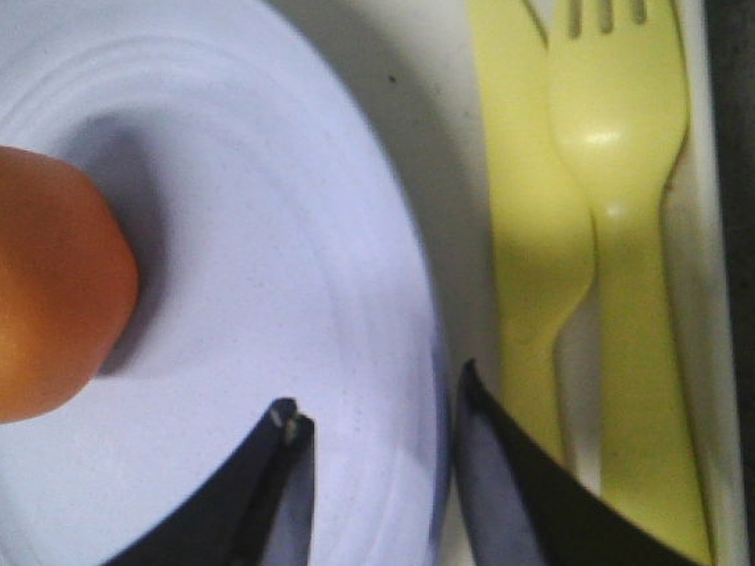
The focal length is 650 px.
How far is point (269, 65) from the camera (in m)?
0.16
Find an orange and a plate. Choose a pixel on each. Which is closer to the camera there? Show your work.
Orange: pixel (42, 260), depth ≈ 15.2 cm
Plate: pixel (244, 174), depth ≈ 17.3 cm
Compare the depths: 15.2 < 17.3
Closer: orange
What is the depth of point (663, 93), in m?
0.12
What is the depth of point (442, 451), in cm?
13.4
